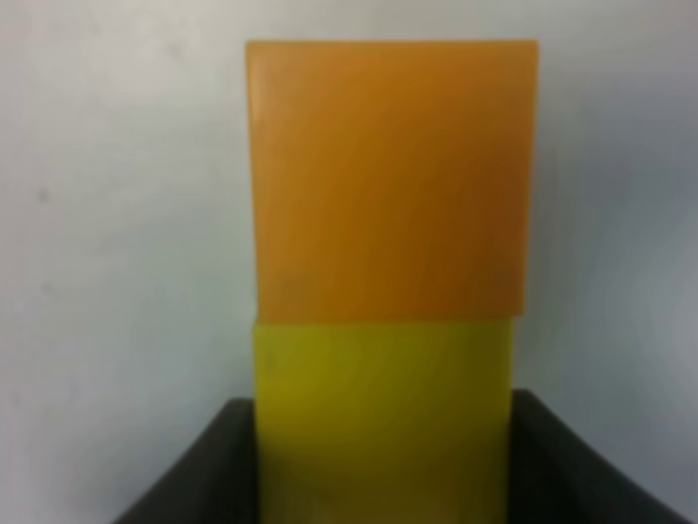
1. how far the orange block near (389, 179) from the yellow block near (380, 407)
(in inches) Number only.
1.6
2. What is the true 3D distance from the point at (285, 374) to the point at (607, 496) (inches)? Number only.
2.1
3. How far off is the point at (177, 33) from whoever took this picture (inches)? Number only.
5.1
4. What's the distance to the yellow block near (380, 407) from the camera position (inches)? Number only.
4.7
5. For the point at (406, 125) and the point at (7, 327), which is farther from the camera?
point at (7, 327)
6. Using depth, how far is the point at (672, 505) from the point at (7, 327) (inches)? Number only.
4.9
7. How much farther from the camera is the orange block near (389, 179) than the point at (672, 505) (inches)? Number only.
0.9
